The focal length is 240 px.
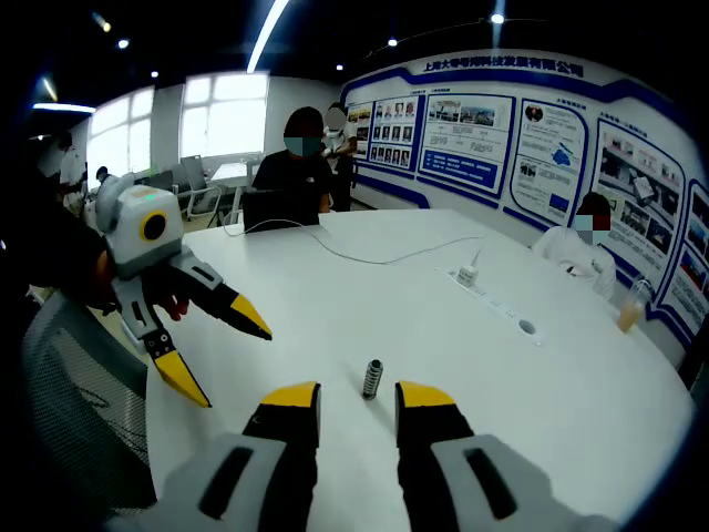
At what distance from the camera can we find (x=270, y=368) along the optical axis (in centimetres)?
24.9

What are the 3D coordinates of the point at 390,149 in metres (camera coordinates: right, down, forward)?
(0.470, -1.841, 3.077)

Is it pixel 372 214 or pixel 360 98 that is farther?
pixel 360 98

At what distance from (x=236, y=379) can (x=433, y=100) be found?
312.3cm

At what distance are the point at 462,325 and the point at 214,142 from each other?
15.768 feet

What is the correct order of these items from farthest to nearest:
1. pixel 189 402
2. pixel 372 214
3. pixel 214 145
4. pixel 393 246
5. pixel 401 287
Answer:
pixel 214 145
pixel 372 214
pixel 393 246
pixel 401 287
pixel 189 402

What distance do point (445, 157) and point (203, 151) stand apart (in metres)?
4.13

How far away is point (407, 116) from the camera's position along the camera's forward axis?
2.60m

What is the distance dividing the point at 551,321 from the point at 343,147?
2362 millimetres

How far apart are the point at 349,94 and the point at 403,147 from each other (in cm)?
211.9

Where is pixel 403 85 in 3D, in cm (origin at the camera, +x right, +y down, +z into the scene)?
(63.6, -264.9, 245.8)

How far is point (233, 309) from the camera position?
185 millimetres

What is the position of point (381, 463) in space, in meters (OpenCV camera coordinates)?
(0.022, 0.179, 0.165)

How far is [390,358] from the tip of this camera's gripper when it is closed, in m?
0.17

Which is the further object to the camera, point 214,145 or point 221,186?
point 214,145

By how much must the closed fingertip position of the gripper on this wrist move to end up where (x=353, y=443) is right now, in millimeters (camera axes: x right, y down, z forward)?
(-9, 103, 57)

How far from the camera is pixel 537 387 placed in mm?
236

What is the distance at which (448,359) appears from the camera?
28.9 centimetres

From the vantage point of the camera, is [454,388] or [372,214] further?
[372,214]

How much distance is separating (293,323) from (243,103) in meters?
4.76

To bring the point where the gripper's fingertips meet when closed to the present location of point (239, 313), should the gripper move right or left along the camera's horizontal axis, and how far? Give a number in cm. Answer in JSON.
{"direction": "left", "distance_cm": 11.0}

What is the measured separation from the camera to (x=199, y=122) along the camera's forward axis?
2.86 meters

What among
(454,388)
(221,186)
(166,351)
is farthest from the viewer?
(221,186)

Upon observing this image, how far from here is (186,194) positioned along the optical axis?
106.74 inches

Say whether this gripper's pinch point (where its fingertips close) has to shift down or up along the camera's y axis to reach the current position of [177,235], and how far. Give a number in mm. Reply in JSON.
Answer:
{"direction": "up", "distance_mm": 98}

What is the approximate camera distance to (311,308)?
1.170 feet

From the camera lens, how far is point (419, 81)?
7.245ft
